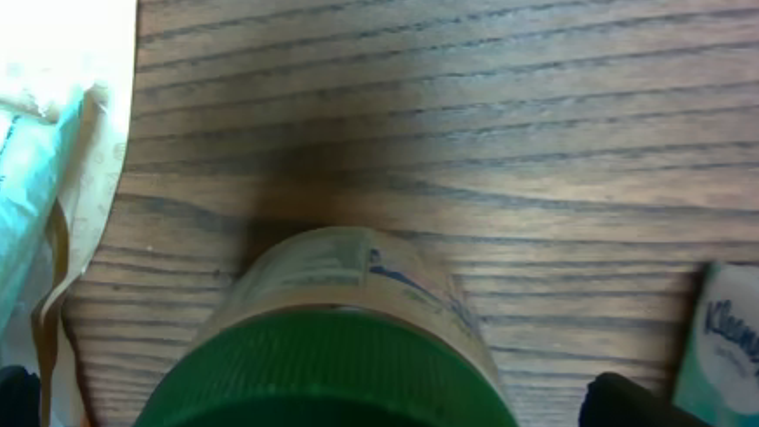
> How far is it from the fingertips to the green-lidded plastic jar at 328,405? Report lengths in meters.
roughly 0.033 meters
